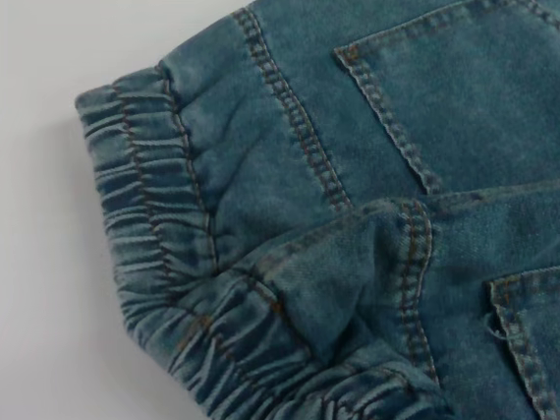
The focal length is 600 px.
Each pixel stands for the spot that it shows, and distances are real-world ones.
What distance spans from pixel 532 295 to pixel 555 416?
0.06 meters

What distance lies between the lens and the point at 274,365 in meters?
0.26

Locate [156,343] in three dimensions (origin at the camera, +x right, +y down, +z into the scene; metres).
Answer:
(-0.054, 0.058, 0.260)

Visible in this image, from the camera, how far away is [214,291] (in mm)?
269

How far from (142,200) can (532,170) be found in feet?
0.65

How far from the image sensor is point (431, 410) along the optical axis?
9.74 inches

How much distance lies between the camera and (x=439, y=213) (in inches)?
11.57

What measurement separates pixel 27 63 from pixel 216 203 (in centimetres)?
13.3

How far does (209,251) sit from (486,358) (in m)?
0.14

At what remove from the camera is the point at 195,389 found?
0.826 feet

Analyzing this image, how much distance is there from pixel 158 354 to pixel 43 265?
0.237 ft

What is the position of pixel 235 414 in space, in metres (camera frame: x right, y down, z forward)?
(-0.019, 0.085, 0.249)

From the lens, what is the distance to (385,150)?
311 millimetres

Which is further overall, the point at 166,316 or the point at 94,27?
the point at 94,27

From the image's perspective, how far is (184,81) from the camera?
0.31 meters

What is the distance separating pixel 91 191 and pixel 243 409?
0.13m

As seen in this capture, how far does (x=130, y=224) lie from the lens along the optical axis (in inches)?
11.15

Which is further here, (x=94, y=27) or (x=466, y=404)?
(x=94, y=27)

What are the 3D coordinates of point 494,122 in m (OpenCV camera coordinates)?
(0.114, -0.046, 0.320)

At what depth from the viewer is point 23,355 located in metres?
0.26
